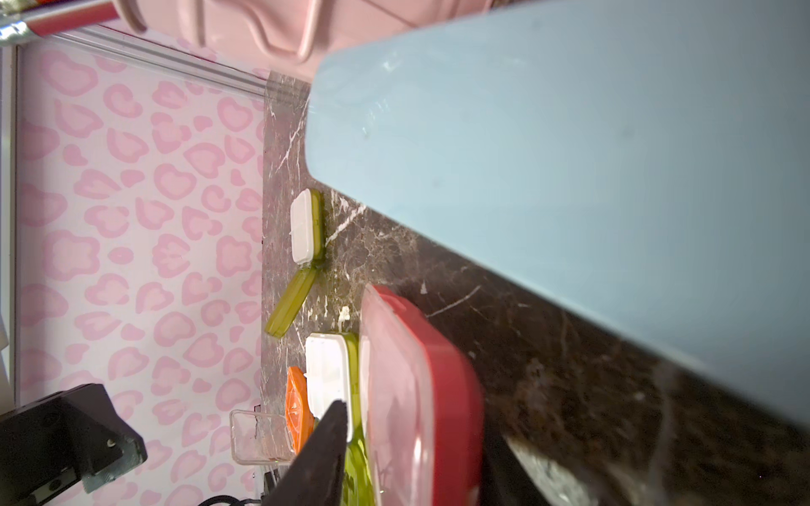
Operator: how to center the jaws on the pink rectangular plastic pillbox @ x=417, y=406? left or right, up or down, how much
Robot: The alignment correction needed for the pink rectangular plastic pillbox @ x=417, y=406 in the tool frame is 0.4 cm to the right and 2.0 cm up.
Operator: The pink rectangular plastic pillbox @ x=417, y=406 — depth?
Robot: Looking through the camera, the pink rectangular plastic pillbox @ x=417, y=406 is about 7.6 cm away.
